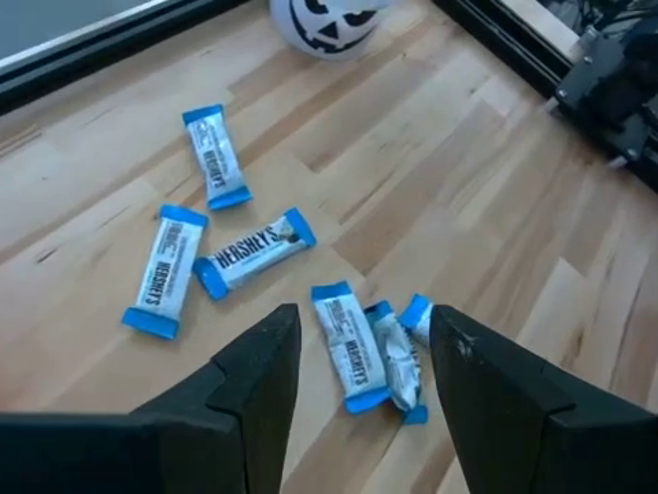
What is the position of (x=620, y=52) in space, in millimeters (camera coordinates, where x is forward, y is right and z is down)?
(577, 382, -254)

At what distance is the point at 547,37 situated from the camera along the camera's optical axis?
2.009 ft

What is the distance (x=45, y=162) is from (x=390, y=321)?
0.273 meters

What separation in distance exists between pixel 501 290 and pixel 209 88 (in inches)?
12.45

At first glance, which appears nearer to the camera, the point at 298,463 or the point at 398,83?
the point at 298,463

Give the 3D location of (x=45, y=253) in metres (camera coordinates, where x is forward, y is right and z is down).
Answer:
(0.288, -0.185, 0.004)

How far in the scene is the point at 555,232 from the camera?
1.500ft

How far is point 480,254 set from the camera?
1.346 ft

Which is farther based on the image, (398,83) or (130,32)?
(398,83)

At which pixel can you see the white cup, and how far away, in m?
(320, 21), 0.410 m

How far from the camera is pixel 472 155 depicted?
465 millimetres

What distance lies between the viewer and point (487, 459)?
7.6 cm

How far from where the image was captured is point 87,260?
295 millimetres

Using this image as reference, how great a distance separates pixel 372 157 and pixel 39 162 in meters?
0.269

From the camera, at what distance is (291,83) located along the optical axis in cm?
42.5

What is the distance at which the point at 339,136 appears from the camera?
1.365ft

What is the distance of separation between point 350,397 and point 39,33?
0.369m

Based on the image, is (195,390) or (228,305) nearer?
(195,390)
